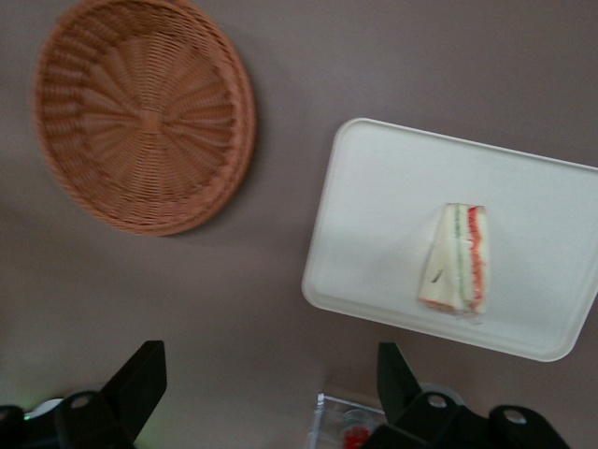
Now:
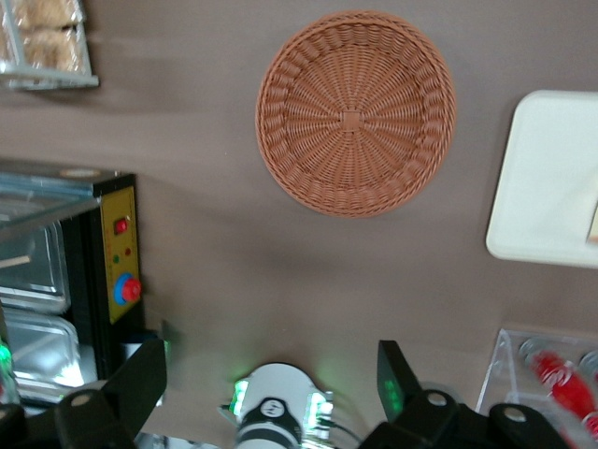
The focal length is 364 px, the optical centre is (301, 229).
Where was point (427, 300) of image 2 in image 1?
[240, 346]
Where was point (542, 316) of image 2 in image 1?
[368, 383]
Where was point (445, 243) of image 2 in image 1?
[260, 281]
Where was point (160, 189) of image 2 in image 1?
out of view
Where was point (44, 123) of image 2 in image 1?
out of view
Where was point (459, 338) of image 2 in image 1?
[275, 396]
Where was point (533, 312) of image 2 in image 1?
[358, 378]
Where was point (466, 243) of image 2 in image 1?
[284, 285]
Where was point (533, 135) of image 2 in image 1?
[358, 167]
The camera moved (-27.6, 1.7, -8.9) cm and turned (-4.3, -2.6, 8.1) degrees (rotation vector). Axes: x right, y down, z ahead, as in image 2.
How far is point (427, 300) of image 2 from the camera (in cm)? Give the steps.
Match in image 1: (240, 346)
Lens distortion: small
With the camera's turn undone = (240, 346) rotated by (4.3, 2.6, -8.1) degrees = (273, 322)
Disparity in x = 273 - 427 = -154 px
Pixels from centre = 273 - 301 = -28 px
Depth = (focal length * move right - pixels from centre * move ahead) / disparity = (364 * (-27.6) - (-28) * (-8.9)) / (-154) = (-10046.4 - 249.2) / (-154) = -10295.6 / (-154) = 66.9 cm
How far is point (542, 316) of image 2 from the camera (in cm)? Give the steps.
Match in image 1: (368, 383)
Lens distortion: small
With the camera's turn undone = (368, 383) rotated by (4.3, 2.6, -8.1) degrees = (402, 341)
Disparity in x = 402 - 542 = -140 px
Pixels from centre = 402 - 301 = 101 px
Depth = (focal length * move right - pixels from centre * move ahead) / disparity = (364 * (-27.6) - 101 * (-8.9)) / (-140) = (-10046.4 - (-898.9)) / (-140) = -9147.5 / (-140) = 65.3 cm
